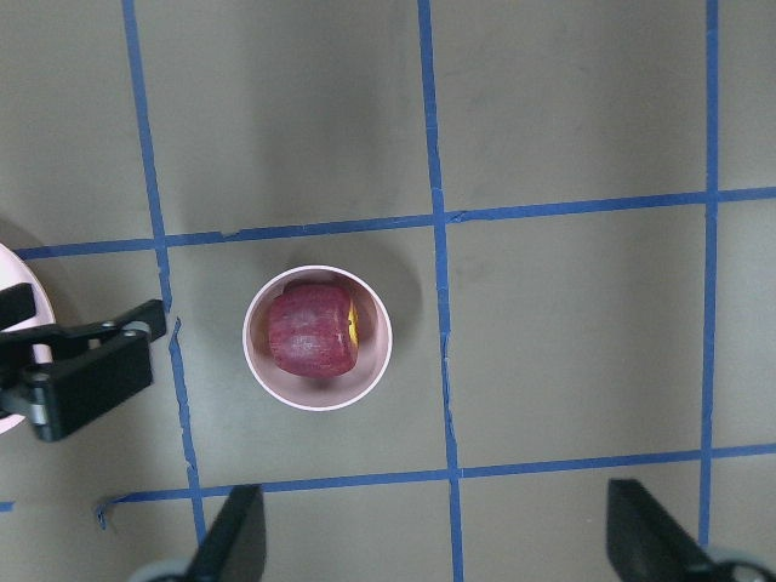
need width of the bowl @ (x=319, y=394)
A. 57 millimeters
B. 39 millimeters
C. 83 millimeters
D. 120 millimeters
D

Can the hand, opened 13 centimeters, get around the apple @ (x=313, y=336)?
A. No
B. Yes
B

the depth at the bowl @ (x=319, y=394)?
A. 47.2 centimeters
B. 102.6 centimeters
A

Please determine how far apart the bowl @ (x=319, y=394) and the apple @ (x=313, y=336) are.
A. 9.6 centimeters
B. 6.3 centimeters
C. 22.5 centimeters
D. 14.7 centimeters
B

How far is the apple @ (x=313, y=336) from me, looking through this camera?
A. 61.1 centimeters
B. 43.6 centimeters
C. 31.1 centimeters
B

